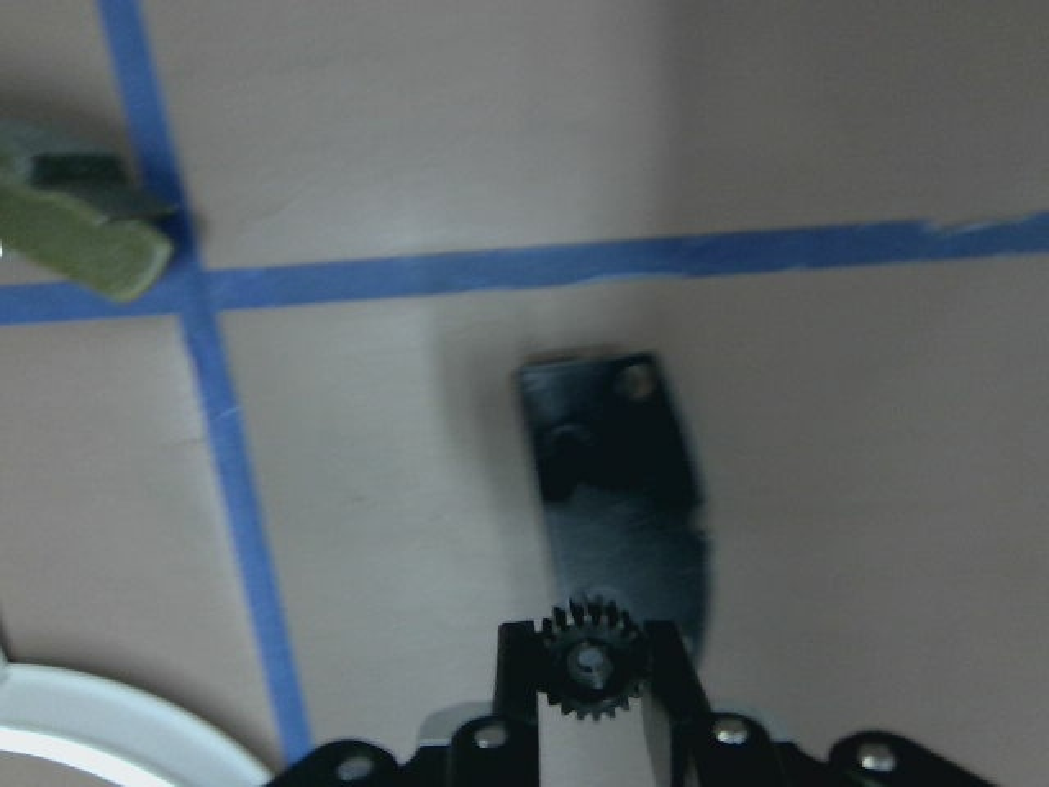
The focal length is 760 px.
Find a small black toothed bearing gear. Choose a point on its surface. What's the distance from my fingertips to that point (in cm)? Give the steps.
Where the fingertips would meet: at (587, 669), depth ~ 16.0 cm
Small black toothed bearing gear: at (595, 646), depth ~ 14.3 cm
Ahead = object depth - fingertip depth = 14.3 - 16.0 = -1.7 cm
Right of the fingertips ~ 0.0 cm
Down from the fingertips ~ -1.0 cm
Distance = sqrt(ahead**2 + right**2 + down**2) = sqrt((-1.7)**2 + 0.0**2 + (-1.0)**2) = 2.0 cm
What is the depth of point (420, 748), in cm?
10.8
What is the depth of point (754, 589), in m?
0.199
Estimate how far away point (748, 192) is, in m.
0.167
